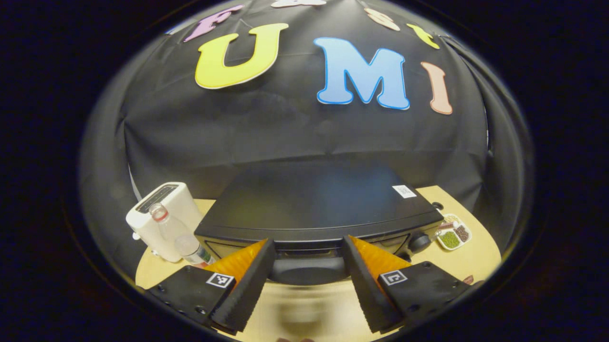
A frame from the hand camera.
Which is nearer to the camera, would you say: the white toaster at (x=180, y=206) or the black electric oven at (x=314, y=204)?
the black electric oven
delta depth the spot at (x=326, y=75) vs the spot at (x=263, y=179)? [cm]
9.2 centimeters
Along the viewing direction, how far away is the spot at (x=245, y=82)? [cm]
34.7 centimeters
